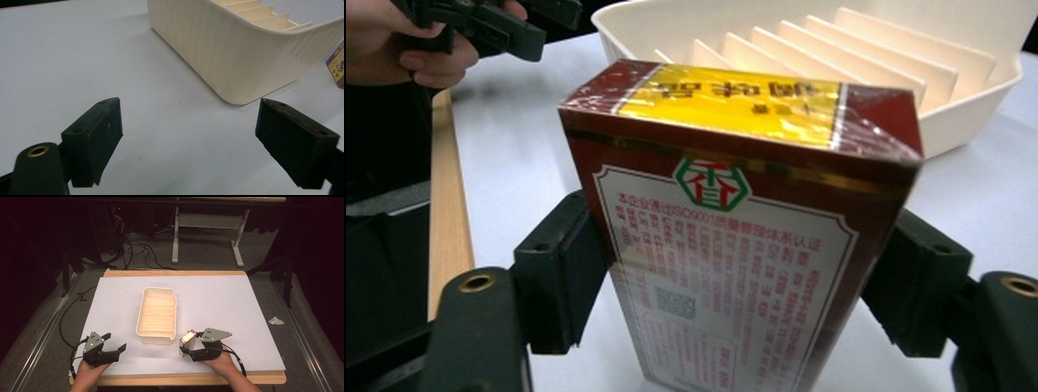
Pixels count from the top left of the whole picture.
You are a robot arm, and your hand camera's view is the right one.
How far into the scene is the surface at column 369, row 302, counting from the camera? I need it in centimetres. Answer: 24.8 cm
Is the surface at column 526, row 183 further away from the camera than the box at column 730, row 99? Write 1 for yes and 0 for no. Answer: 1
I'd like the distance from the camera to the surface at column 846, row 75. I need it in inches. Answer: 7.6 in
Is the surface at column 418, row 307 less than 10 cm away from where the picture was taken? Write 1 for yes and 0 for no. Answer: 0
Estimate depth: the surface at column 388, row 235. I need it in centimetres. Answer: 30.1 cm
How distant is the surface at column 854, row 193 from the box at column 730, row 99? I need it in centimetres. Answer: 2.3 cm
